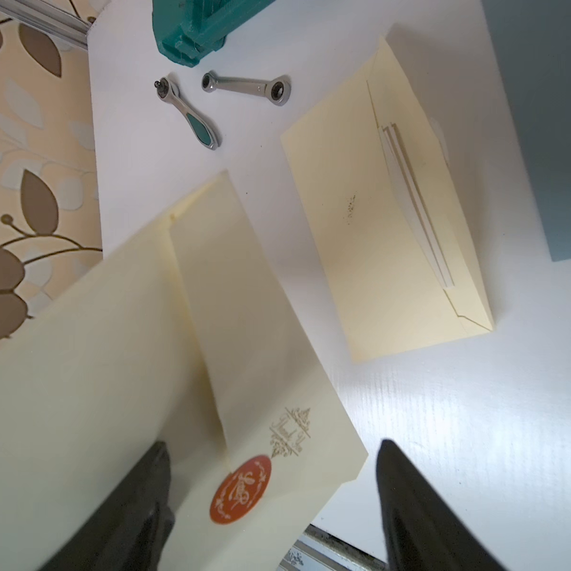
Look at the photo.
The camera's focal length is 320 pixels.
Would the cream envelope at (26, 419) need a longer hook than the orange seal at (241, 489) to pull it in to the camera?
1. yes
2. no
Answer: 2.
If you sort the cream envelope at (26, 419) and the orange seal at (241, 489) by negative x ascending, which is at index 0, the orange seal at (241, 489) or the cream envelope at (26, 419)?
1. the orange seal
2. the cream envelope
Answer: 1.
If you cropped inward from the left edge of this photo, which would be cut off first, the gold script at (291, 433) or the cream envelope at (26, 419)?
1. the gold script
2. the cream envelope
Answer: 2.
